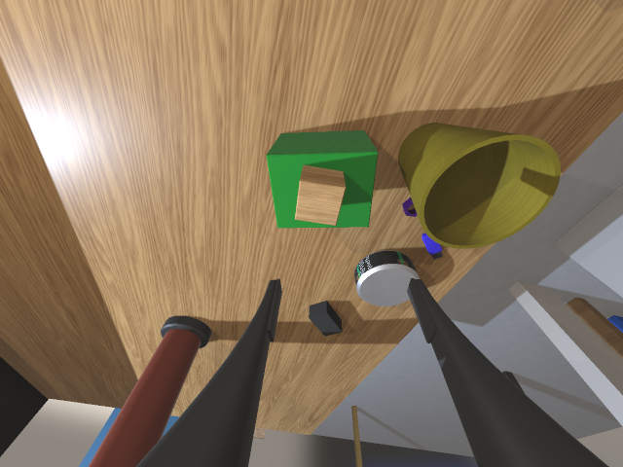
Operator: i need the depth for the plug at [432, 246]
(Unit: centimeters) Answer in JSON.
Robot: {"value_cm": 29.9}
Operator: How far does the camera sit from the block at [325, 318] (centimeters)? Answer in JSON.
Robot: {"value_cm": 37.5}
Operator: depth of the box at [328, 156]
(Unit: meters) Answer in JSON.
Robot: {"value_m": 0.171}
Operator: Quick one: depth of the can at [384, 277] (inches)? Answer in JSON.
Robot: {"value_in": 11.7}
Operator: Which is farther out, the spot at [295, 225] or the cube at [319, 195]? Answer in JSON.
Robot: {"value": "spot at [295, 225]"}
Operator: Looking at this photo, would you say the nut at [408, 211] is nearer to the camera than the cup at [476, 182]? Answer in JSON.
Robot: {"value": false}
